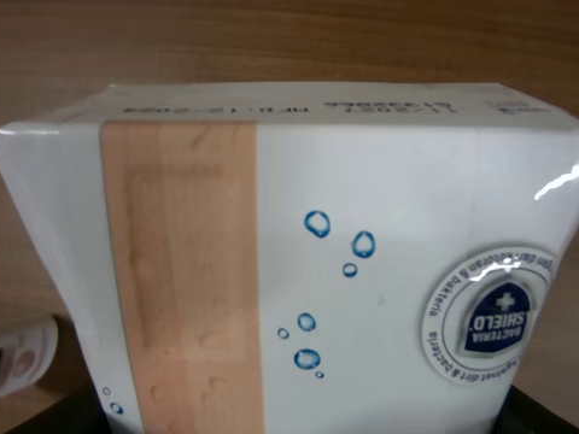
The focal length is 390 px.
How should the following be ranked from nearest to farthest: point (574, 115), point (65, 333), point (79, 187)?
point (79, 187) → point (574, 115) → point (65, 333)

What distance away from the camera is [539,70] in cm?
31.5

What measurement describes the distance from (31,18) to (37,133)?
0.434 meters

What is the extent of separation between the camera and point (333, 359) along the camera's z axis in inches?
2.38

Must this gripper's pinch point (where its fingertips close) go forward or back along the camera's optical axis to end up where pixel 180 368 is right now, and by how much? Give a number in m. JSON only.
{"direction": "back", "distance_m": 0.032}

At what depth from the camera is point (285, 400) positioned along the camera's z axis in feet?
0.209

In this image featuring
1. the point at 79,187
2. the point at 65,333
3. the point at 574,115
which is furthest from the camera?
the point at 65,333

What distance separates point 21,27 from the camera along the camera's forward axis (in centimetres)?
38.5

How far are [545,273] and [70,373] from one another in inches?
15.13

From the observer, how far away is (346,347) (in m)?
0.059

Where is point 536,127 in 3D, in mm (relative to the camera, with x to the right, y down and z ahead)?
(32, -12, 49)

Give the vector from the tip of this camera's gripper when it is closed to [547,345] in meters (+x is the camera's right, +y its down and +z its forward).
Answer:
(0.196, 0.065, 0.198)

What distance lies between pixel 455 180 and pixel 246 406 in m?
0.048

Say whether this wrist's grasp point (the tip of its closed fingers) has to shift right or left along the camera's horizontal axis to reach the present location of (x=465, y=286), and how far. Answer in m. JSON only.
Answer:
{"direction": "right", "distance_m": 0.021}

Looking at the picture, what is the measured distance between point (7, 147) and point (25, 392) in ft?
1.252

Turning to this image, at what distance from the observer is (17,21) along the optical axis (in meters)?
0.386

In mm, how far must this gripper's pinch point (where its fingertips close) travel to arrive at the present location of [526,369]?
280

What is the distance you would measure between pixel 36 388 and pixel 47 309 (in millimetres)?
67

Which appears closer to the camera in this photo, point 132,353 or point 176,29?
point 132,353

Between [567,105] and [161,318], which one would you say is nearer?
[161,318]

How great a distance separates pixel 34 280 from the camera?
0.354 m

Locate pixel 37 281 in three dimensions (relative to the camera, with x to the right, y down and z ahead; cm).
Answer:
(-22.2, 5.7, 35.4)

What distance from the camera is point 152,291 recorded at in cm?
5.9

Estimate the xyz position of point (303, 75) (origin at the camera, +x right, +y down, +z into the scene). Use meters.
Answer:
(0.013, -0.124, 0.342)

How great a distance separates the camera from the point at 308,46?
0.344 meters

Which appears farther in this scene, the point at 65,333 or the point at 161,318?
the point at 65,333
